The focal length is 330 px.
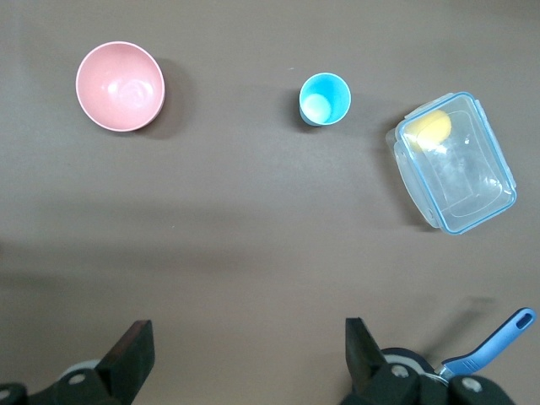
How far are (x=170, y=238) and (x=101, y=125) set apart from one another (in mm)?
214

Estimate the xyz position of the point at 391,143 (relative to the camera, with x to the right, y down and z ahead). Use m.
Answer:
(0.208, -0.104, 0.564)

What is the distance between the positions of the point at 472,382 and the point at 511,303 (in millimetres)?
655

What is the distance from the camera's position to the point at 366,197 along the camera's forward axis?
1.898ft

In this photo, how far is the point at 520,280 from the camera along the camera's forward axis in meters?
0.600

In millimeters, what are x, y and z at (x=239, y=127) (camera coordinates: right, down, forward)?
(-56, -131, 561)

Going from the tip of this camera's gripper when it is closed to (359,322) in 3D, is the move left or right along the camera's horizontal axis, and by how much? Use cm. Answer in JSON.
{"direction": "right", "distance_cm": 4.8}

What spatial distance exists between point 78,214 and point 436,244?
64.0cm

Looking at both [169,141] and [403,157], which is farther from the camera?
[169,141]

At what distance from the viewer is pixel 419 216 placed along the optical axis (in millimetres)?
584

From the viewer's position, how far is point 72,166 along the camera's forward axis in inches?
21.96

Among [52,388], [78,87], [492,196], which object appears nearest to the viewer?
[52,388]

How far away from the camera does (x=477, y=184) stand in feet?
1.767

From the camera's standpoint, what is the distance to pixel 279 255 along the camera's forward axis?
0.582 metres

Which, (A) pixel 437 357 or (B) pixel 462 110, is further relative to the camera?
(A) pixel 437 357

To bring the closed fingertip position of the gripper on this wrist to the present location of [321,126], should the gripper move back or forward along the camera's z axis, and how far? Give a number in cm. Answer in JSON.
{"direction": "forward", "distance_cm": 37.2}

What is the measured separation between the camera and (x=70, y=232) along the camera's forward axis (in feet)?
1.861

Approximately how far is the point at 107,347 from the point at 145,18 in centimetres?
57.8

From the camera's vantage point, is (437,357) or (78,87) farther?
(437,357)

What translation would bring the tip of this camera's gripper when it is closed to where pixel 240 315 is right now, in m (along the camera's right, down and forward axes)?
(-0.045, 0.141, 0.425)

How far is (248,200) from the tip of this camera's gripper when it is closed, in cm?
41.5

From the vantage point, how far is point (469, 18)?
55.7 centimetres

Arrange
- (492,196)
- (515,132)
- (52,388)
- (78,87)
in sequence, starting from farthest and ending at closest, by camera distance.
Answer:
(515,132), (492,196), (78,87), (52,388)

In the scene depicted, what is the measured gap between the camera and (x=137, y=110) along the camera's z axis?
544 millimetres

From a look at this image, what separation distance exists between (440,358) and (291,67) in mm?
598

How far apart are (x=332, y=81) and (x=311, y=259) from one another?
30.1cm

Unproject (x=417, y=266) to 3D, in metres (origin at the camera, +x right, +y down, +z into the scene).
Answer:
(0.264, 0.114, 0.592)
